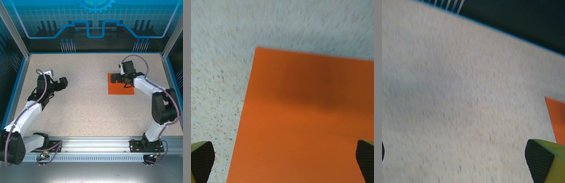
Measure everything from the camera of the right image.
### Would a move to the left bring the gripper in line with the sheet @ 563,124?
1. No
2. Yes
1

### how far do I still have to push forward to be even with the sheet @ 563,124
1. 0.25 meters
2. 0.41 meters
1

